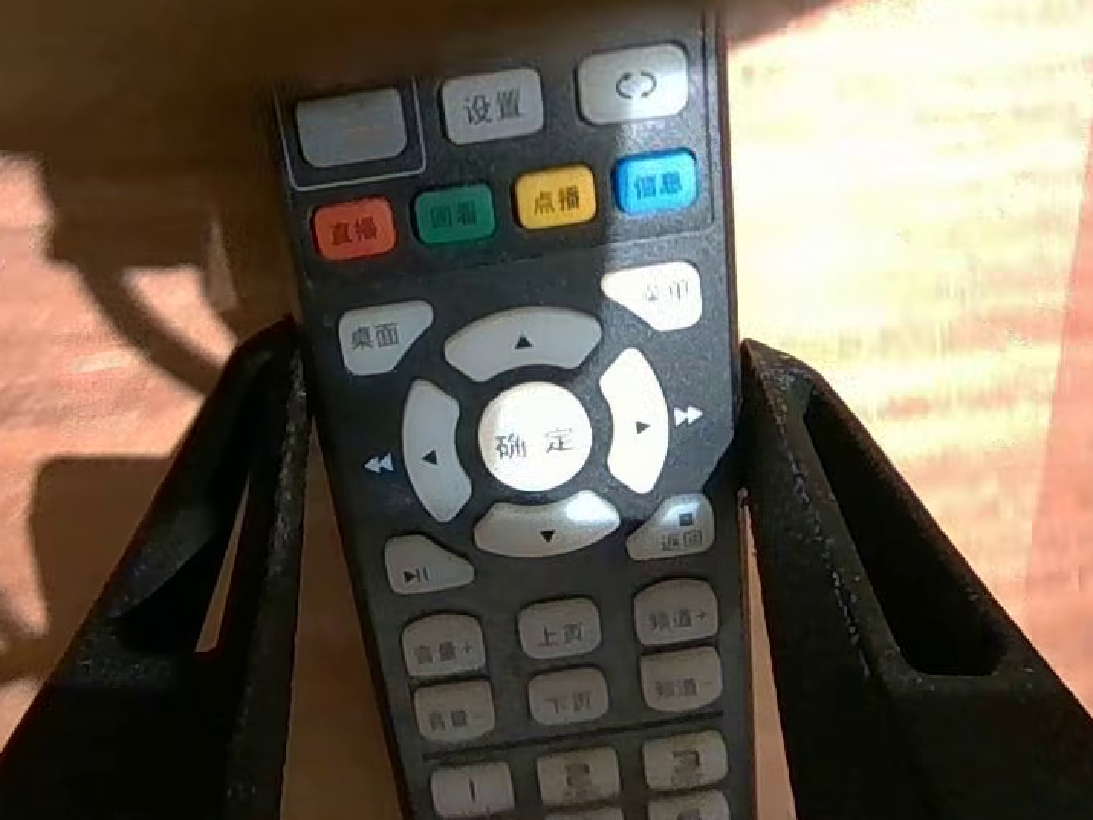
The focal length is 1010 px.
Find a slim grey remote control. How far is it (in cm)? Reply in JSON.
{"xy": [538, 216], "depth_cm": 11.5}
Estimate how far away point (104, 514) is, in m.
0.148
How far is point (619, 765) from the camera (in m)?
0.135
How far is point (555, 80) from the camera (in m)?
0.111
